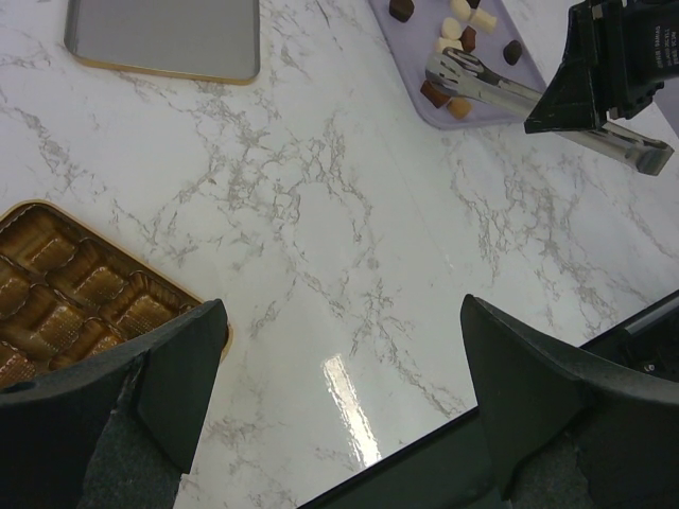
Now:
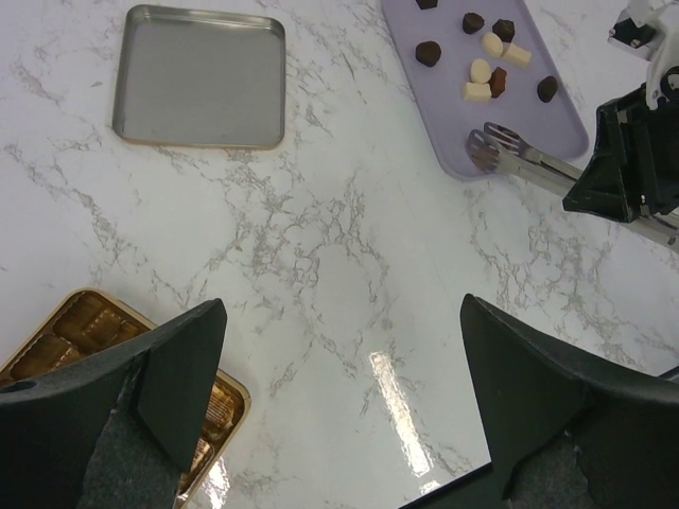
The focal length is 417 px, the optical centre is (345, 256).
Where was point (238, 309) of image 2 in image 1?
[213, 243]
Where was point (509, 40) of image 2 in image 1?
[476, 6]
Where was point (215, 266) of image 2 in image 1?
[186, 199]
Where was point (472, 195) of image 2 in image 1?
[449, 144]
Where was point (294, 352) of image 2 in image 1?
[276, 290]
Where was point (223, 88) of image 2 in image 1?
[191, 20]
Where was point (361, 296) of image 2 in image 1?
[345, 235]
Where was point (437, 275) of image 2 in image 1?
[420, 217]
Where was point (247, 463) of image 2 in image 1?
[227, 410]
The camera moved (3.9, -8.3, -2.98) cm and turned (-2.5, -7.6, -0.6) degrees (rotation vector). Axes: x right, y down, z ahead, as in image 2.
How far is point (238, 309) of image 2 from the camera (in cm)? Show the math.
Same point in image 1: (213, 243)
Lens distortion: small
With the camera's turn undone = (213, 243) rotated by (2.5, 7.6, 0.6) degrees = (272, 224)
Disparity in y = 224 - 309 = -85 px
Pixels from centre = 224 - 256 = -32 px
Depth = (focal length * move down - pixels from centre * move ahead) / disparity = (417 * (-8.3) - (-32) * (-2.98)) / (-85) = (-3461.1 - 95.36) / (-85) = -3556.46 / (-85) = 41.8 cm
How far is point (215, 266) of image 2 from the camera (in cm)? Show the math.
Same point in image 1: (186, 199)
Lens distortion: small
With the camera's turn undone = (186, 199) rotated by (2.5, 7.6, 0.6) degrees = (246, 182)
Disparity in y = 182 - 266 = -84 px
Pixels from centre = 182 - 256 = -74 px
Depth = (focal length * move down - pixels from centre * move ahead) / disparity = (417 * (-8.3) - (-74) * (-2.98)) / (-84) = (-3461.1 - 220.52) / (-84) = -3681.62 / (-84) = 43.8 cm
